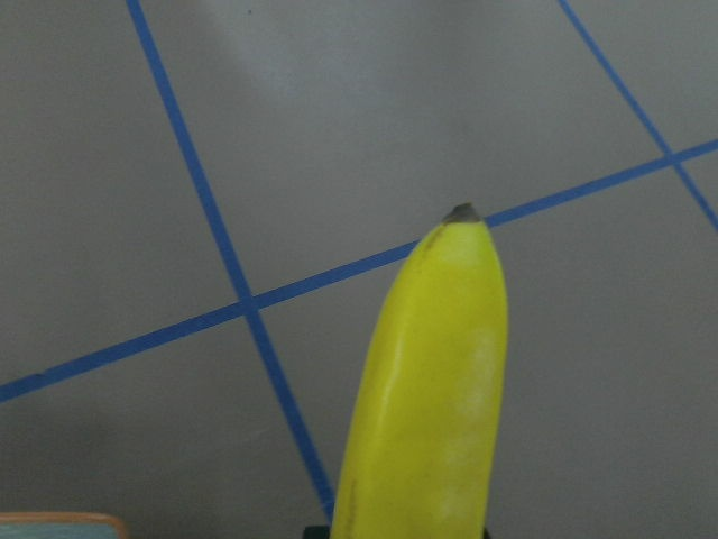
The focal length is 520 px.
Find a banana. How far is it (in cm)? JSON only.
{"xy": [427, 407], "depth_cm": 13.0}
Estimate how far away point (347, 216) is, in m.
0.401
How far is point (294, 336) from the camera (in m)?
0.363
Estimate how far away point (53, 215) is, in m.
0.363
